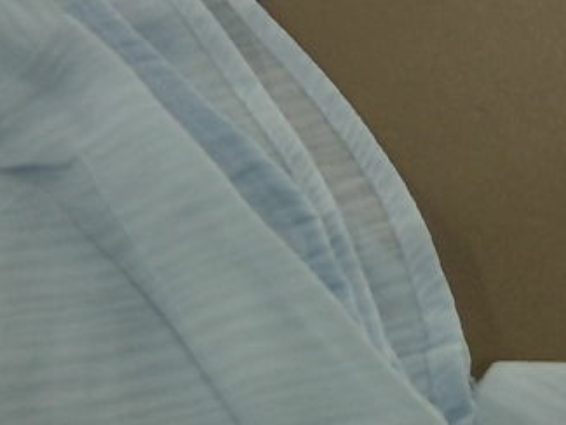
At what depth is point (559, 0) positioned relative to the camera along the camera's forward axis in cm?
22.3

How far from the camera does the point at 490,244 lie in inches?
8.03

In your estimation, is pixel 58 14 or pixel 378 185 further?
pixel 58 14

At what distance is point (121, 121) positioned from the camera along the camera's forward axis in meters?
0.23

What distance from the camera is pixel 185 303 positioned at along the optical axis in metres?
0.21

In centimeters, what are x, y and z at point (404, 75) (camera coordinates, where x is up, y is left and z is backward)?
(3.9, -3.4, -22.7)

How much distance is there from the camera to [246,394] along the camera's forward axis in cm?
20.0

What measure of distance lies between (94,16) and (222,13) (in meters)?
0.04

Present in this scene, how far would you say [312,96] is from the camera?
228 mm

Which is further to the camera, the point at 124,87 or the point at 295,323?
the point at 124,87

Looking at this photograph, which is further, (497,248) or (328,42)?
(328,42)

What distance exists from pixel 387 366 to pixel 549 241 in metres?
0.05

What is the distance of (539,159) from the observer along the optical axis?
209 millimetres

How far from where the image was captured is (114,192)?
0.22m

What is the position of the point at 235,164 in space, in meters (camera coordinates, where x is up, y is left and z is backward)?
(0.013, 0.012, -0.221)

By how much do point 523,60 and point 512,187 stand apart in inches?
1.51

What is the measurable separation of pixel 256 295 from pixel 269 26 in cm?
8.1

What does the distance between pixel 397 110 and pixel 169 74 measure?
6.5cm

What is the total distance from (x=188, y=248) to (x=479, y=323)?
7.7 centimetres

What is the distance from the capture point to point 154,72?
0.24 meters

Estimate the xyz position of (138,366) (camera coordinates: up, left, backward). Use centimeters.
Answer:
(-4.0, 3.7, -21.3)
